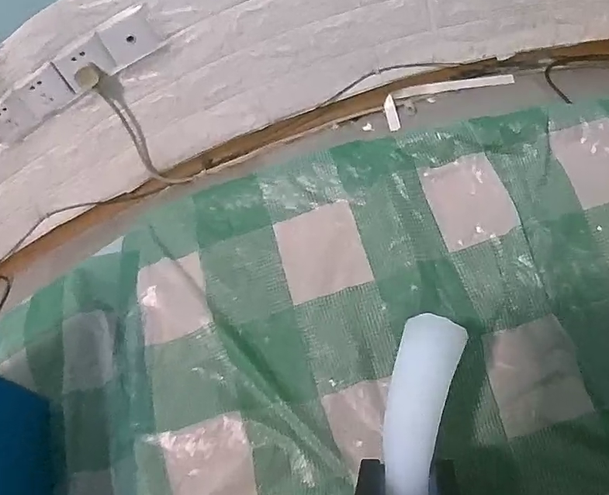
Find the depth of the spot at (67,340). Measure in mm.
193 millimeters
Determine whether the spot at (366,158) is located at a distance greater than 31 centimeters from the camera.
no
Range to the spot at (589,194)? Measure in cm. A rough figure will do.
16 centimeters
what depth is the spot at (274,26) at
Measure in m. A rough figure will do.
0.68 meters
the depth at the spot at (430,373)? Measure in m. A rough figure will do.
0.12 meters
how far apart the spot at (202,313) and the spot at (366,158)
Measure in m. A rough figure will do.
0.09 meters
